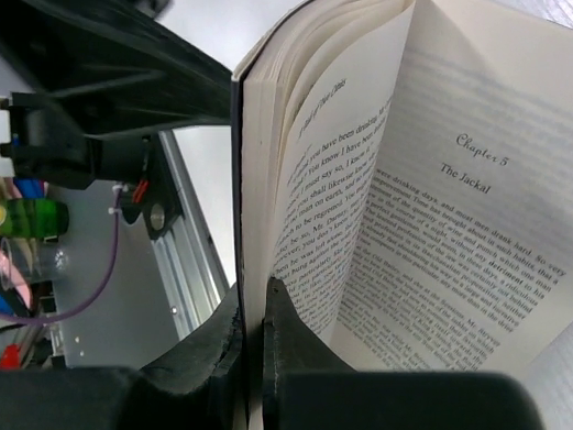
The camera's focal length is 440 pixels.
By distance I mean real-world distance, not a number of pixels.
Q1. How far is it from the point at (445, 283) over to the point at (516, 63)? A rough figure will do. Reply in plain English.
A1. I get 9 centimetres.

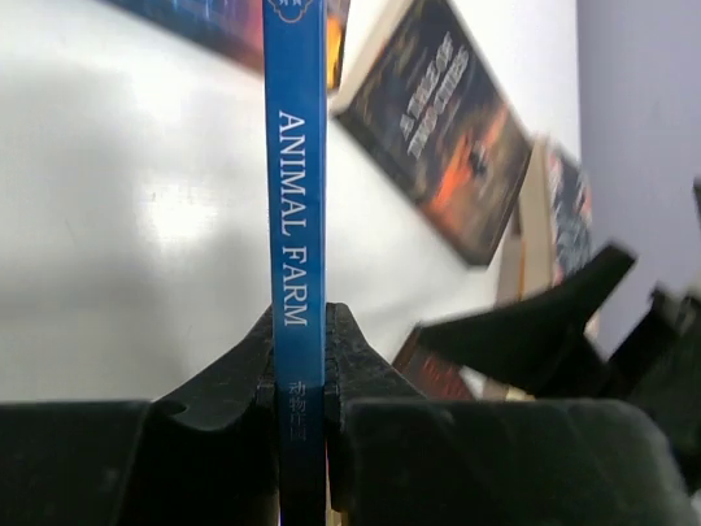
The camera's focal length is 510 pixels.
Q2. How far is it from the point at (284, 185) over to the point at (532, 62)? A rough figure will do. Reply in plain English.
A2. I get 58 centimetres.

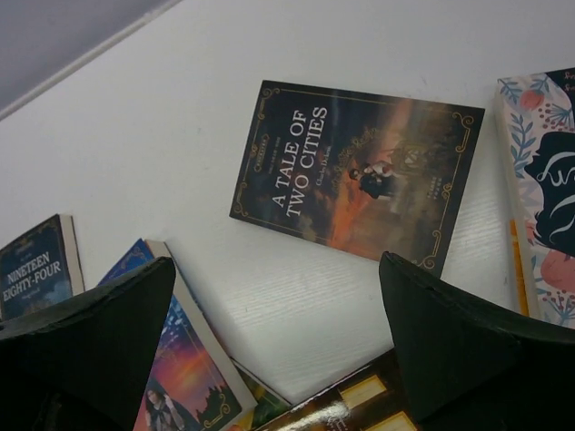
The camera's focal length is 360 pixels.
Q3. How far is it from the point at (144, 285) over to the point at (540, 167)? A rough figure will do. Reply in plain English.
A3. I get 28 centimetres.

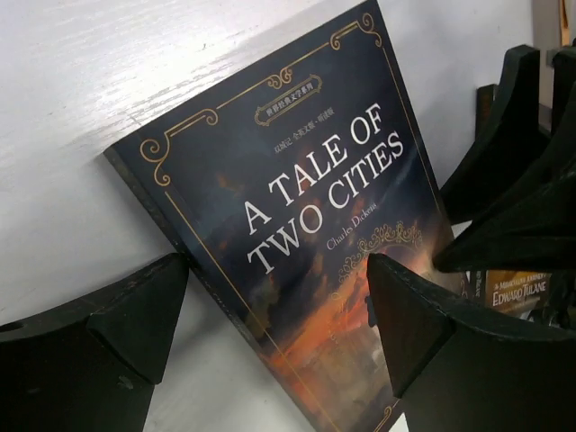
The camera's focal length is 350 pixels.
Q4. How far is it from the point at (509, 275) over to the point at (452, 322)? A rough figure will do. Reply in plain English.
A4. I get 28 centimetres.

